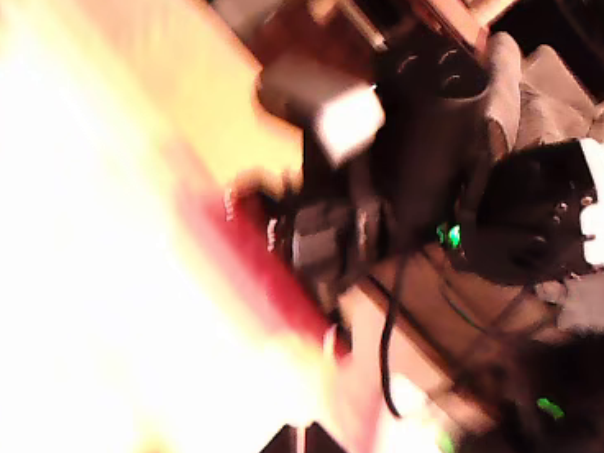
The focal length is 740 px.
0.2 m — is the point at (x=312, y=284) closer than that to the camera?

No

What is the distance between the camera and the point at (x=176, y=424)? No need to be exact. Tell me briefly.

Roughly 0.34 m from the viewpoint.

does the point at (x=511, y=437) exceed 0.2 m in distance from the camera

Yes

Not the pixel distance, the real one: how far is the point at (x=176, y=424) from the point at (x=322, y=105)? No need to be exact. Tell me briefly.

roughly 0.17 m

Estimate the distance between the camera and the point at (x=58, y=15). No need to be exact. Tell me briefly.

0.56 m from the camera.

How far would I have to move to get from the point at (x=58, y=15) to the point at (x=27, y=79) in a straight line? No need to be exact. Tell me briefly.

Somewhere around 0.09 m.

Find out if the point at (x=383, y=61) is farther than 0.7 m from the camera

No

